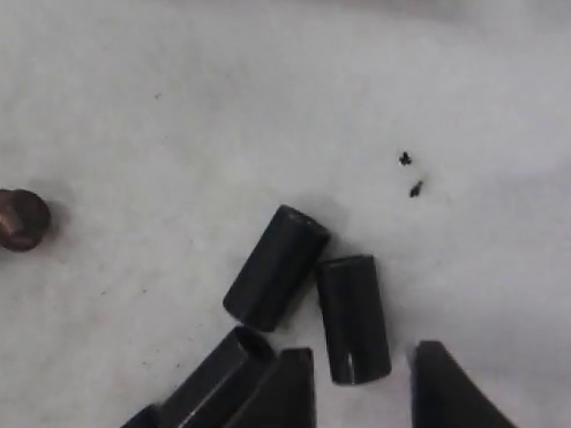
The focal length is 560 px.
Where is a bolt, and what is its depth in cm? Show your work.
Pixel: (17, 217)
Edge pixels: (17, 189), (17, 252)
Size in pixels = 252 − 189 = 63 px
Physical size ≈ 1.8 cm
Distance = focal length × physical size ÷ size in pixels = 560 × 1.8 ÷ 63 = 16.0 cm
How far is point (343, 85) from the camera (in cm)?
16.5
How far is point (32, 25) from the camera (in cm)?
16.7
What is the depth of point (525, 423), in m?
0.17
